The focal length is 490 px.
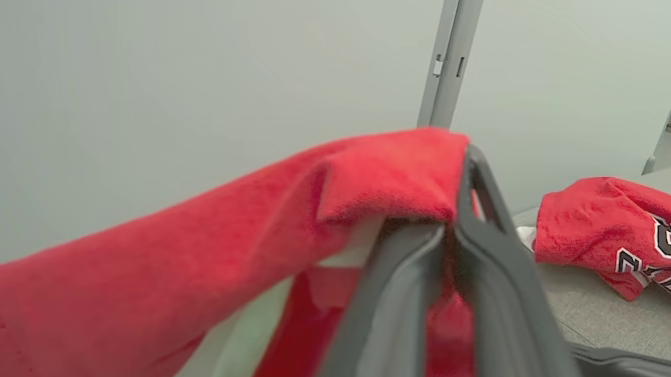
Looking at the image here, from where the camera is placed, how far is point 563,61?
0.91 meters

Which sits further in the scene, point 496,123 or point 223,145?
point 496,123

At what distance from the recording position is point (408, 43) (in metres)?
0.70

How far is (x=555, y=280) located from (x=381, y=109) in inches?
14.16

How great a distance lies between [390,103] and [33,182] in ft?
1.44

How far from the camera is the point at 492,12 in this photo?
750 mm

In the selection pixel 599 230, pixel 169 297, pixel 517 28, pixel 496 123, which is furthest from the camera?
pixel 496 123

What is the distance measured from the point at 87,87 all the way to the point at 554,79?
2.644ft

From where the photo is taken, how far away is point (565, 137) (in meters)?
1.05

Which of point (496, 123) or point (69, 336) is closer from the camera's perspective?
point (69, 336)

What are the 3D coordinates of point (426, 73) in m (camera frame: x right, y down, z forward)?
(0.144, -0.182, 0.745)

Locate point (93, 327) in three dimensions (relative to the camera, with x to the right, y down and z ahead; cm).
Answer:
(-4.4, 2.6, 10.4)

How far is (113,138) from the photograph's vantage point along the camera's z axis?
0.55 m

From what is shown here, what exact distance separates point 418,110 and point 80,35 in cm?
46.6

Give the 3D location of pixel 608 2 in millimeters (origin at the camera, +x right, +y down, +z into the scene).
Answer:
(569, -389, 898)

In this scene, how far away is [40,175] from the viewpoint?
535 mm

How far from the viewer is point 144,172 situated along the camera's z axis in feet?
1.93

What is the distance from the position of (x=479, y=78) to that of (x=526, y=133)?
0.22 metres

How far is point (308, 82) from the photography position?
0.64m

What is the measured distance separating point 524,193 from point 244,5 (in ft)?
2.53

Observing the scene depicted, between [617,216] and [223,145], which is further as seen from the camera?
[223,145]

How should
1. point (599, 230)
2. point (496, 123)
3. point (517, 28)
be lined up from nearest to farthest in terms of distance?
point (599, 230) → point (517, 28) → point (496, 123)

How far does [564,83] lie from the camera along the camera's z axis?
0.95 metres
